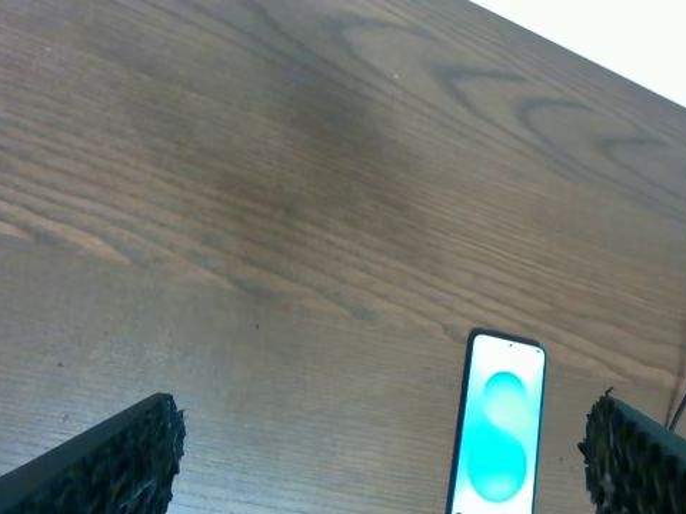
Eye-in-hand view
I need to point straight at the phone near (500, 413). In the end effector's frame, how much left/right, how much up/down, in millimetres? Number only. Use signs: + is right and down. 94, 214
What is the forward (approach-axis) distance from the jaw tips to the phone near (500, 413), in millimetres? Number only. 218
